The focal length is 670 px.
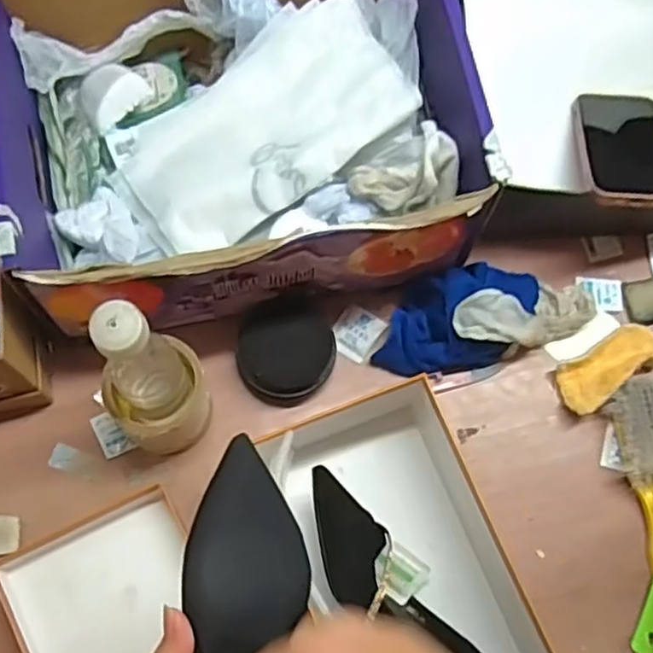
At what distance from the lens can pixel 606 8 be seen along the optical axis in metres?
0.76

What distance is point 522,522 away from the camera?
619 mm

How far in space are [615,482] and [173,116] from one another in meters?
0.55

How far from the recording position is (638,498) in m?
0.62

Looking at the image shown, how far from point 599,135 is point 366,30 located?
235mm

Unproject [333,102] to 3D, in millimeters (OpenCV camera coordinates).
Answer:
(2, -184, 665)

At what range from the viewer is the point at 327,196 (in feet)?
2.12

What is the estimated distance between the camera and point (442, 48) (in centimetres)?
65.2

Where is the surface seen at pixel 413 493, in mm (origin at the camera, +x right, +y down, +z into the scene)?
(81, 163, 620)

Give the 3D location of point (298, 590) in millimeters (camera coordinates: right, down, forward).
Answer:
(-16, 147, 347)

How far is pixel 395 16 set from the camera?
2.279 ft

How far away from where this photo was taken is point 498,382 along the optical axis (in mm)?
671

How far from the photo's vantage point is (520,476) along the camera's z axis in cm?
63.6

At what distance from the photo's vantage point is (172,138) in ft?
2.29

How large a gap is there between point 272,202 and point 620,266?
35.8 cm
